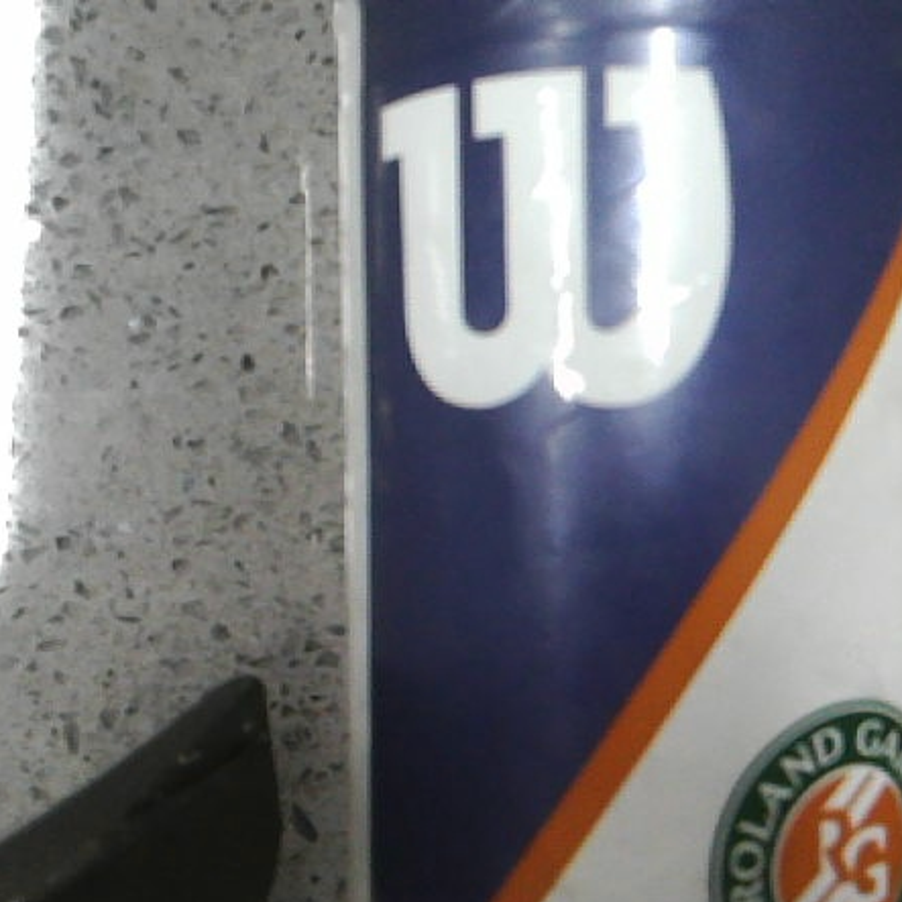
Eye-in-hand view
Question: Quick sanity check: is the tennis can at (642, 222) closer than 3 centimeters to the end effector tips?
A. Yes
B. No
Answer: B. No

